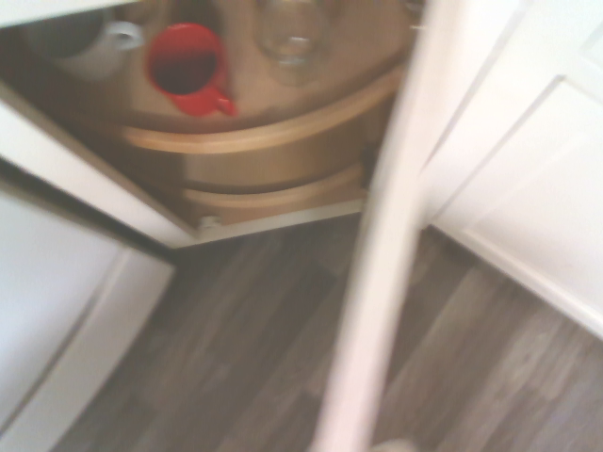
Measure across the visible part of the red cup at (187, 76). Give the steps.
Real span: about 10.4 cm
Opposite edges: (177, 23), (196, 115)
Span in pixels = sqrt((196 - 177)^2 + (115 - 23)^2) = 94 px
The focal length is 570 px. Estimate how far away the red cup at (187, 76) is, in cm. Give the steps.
Depth = focal length * real span / span in pixels = 570 * 10.4 / 94 = 63.1 cm
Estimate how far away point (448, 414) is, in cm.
103.6
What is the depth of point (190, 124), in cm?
70.7
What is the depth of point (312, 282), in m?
1.098
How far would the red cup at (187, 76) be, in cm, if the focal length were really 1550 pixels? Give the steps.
Depth = focal length * real span / span in pixels = 1550 * 10.4 / 94 = 171.5 cm
